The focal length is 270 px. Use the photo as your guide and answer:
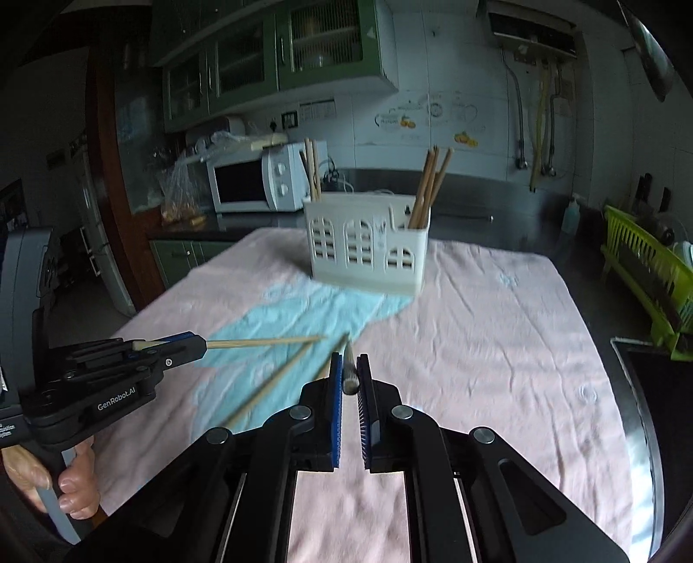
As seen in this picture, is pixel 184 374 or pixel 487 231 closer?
pixel 184 374

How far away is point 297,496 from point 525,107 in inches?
50.05

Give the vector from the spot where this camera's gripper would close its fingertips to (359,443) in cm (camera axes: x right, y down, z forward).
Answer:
(1.2, 9.9, 8.8)

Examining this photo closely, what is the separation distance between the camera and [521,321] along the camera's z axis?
33.1cm

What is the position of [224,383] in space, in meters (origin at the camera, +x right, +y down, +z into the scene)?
(-0.144, 0.105, 0.282)

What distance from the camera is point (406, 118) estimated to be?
0.898 m

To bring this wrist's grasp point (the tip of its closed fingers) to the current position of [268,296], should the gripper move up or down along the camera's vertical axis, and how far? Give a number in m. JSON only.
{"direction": "up", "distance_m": 0.034}

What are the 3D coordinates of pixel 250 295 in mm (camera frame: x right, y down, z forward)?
(-162, 1, 436)

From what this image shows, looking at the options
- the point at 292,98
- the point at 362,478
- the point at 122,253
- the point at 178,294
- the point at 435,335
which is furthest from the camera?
the point at 122,253

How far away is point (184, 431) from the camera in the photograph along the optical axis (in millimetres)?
220

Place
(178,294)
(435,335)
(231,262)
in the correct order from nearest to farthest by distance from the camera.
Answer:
1. (435,335)
2. (178,294)
3. (231,262)

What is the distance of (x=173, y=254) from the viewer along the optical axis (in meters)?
1.011

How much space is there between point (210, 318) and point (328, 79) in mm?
784

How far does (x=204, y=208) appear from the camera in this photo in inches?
45.05

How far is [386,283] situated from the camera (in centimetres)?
41.0

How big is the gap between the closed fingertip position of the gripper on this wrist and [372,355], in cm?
18.7

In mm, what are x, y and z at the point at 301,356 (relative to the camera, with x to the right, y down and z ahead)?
(-53, 75, 314)

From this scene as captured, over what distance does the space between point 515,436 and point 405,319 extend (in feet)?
0.699

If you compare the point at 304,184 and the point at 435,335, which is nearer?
the point at 435,335

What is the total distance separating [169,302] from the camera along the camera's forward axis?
431mm

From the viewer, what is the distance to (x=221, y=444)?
0.187 ft

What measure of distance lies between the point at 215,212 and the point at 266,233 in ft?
1.874

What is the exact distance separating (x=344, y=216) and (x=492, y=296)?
0.269 meters

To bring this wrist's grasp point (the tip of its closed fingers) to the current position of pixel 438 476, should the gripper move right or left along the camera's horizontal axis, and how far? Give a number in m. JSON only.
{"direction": "right", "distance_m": 0.020}

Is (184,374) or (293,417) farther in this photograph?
(184,374)

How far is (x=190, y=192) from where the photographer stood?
3.442 ft

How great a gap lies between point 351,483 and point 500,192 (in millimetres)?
1119
